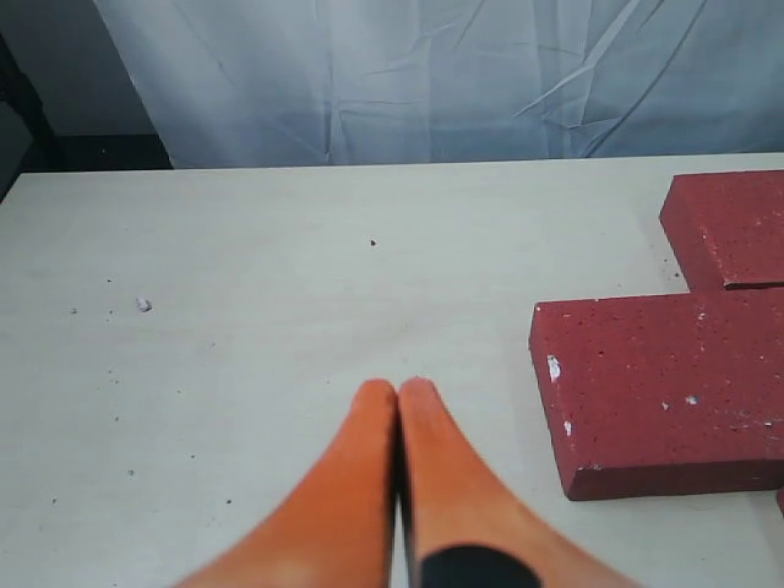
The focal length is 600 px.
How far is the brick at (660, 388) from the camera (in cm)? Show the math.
Actual size ≈ 12.8 cm
Opposite edges: (655, 296), (666, 494)
Size in the image = √((666 − 655)² + (494 − 296)²) = 198 px
Depth = focal length × actual size ÷ size in the image = 600 × 12.8 ÷ 198 = 38.8 cm
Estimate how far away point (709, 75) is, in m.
0.603
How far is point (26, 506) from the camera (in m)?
0.397
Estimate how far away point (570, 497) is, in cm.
37.6
